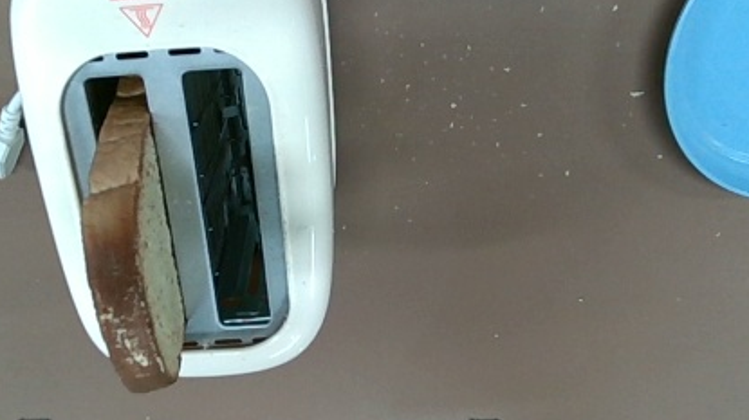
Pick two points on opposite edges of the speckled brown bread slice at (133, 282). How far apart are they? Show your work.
Actual span ≈ 11.2 cm
Edge pixels: (106, 118), (151, 390)
Span in the image = √((151 - 106)² + (390 - 118)²) = 276 px
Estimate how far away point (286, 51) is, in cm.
28.6
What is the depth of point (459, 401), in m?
0.563
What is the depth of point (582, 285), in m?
0.517
